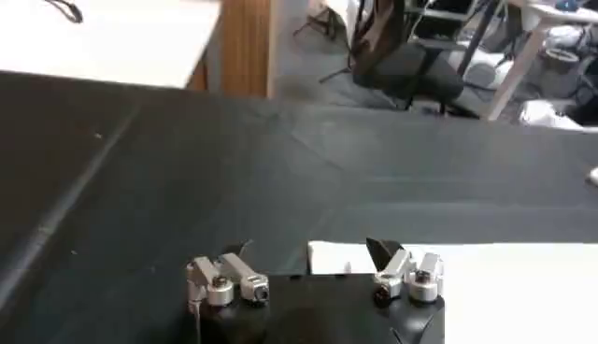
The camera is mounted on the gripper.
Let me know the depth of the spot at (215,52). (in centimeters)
Maybe 91.5 cm.
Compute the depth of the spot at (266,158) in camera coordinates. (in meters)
It's roughly 0.323 m from the lens.
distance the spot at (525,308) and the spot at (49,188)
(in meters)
The distance is about 0.394 m.
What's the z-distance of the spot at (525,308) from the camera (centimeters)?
It's 23.2 cm away.
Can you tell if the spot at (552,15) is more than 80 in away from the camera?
No.
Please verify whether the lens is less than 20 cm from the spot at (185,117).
No.
